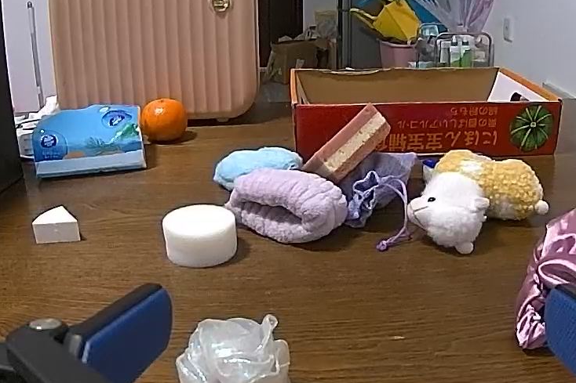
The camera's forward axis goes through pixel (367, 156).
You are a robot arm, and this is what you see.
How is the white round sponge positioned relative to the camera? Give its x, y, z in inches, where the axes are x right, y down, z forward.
(-4.9, 2.8, 17.3)
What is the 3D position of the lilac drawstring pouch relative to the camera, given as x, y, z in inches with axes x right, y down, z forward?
(0.5, 1.5, 19.6)
